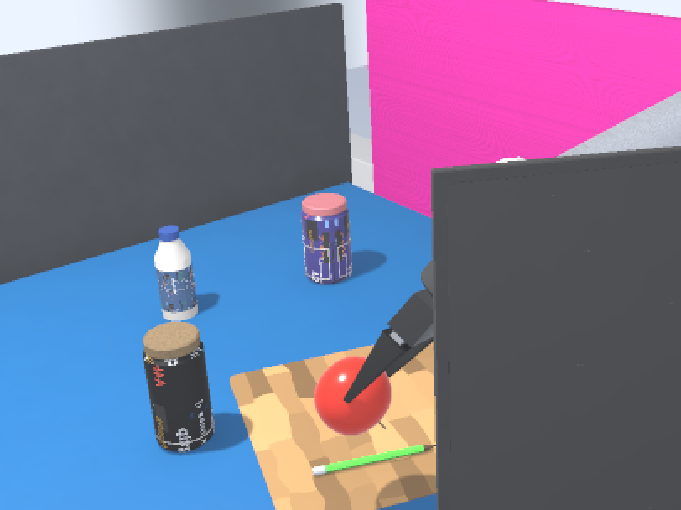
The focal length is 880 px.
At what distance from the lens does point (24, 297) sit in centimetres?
146.3

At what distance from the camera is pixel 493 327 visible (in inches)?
24.30

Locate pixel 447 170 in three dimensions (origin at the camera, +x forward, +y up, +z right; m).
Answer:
(0.565, 0.055, 0.069)

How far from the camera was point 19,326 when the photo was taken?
1374 millimetres

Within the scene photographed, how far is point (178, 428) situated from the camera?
104.1 centimetres

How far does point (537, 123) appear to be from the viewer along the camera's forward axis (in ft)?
4.865

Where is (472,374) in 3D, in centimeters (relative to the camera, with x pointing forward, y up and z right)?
(63.1, -8.6, 9.5)

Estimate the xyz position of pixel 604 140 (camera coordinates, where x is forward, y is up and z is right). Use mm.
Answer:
(797, 106, 244)

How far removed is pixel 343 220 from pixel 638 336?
80.4cm

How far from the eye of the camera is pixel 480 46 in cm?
154.2

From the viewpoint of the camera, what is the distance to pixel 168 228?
4.350 ft

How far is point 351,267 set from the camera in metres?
1.456

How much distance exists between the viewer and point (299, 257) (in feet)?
5.060
